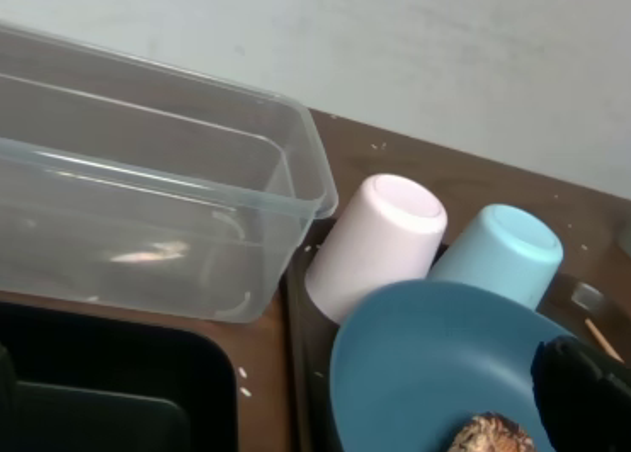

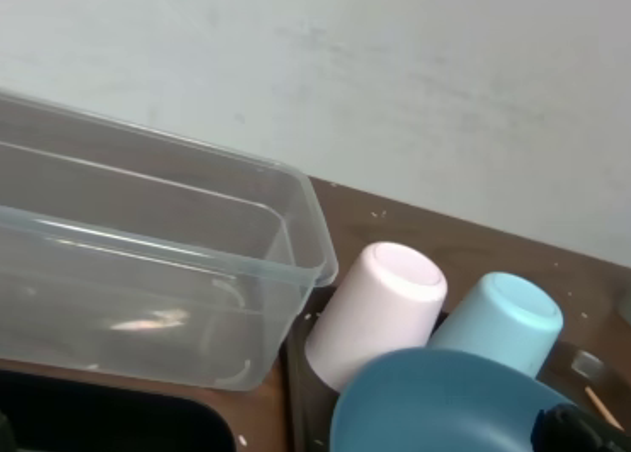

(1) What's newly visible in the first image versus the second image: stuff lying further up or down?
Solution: down
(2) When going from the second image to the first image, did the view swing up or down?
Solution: down
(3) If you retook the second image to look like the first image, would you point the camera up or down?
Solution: down
